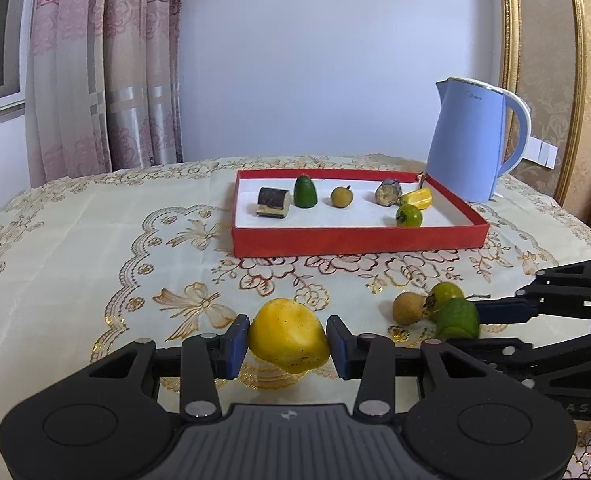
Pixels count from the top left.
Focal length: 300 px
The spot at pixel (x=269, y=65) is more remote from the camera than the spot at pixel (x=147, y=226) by 0.69 m.
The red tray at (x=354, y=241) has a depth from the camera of 0.30 m.
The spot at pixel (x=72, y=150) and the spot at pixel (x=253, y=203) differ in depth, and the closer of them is the spot at pixel (x=253, y=203).
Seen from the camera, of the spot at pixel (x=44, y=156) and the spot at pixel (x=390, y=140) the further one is the spot at pixel (x=390, y=140).
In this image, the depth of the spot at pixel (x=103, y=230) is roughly 0.32 m.
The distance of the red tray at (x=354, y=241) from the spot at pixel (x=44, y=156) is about 0.84 m.
